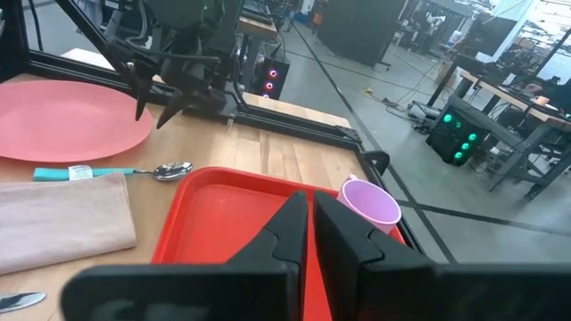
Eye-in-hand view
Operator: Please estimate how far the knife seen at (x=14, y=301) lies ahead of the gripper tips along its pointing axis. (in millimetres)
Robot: 98mm
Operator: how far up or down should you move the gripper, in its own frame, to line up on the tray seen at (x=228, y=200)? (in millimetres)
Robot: Down 157mm
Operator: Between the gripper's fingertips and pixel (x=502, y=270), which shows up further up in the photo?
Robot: The gripper's fingertips
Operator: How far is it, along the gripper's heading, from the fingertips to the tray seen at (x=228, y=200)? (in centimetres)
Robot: 29.6cm
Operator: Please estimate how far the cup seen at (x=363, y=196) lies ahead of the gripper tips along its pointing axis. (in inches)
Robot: 11.3in
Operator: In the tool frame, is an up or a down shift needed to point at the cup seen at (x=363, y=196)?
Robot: Down
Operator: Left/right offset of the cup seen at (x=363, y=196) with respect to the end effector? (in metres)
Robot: Right 0.105m
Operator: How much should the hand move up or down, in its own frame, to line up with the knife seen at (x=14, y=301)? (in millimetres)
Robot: Down 152mm
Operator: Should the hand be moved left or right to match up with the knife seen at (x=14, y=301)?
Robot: Left
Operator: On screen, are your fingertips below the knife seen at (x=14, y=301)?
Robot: Nope
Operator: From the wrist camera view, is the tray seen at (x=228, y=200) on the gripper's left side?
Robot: Yep
